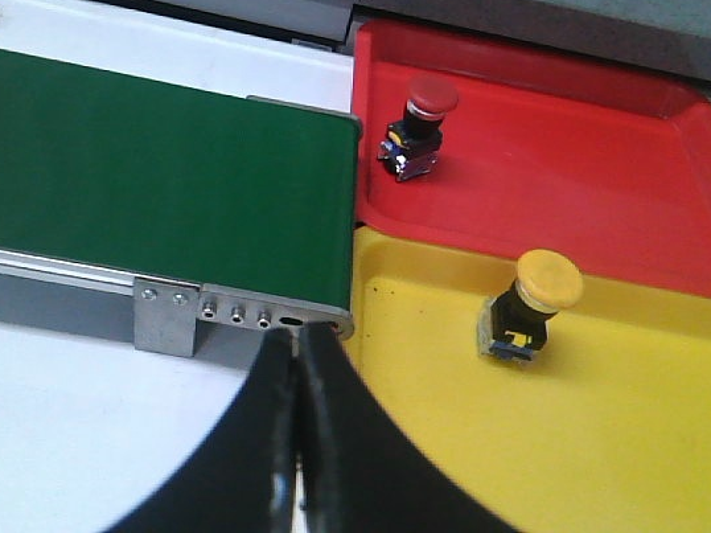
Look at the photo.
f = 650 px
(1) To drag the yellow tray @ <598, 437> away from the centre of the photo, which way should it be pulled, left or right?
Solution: Right.
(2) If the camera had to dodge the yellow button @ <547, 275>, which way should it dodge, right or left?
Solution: Left.
